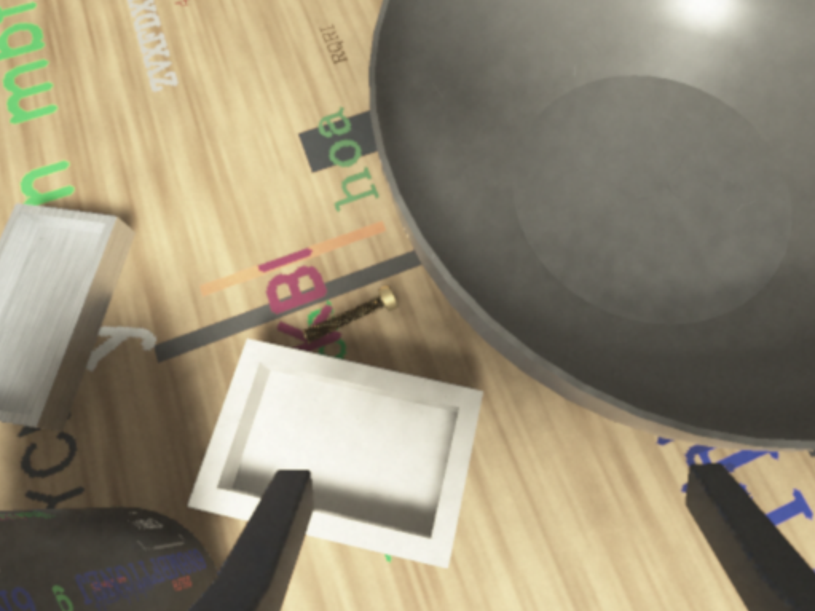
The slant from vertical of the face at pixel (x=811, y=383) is 39°.
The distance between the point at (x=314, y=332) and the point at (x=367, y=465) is 0.049 metres.
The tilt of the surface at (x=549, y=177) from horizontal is 0°.
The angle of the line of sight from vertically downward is 17°.
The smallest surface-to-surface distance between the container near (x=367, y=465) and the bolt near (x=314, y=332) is 0.006 metres.
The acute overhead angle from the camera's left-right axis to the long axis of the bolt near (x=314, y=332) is 25°.
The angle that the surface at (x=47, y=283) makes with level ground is 0°.
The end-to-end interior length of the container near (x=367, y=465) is 0.066 metres.
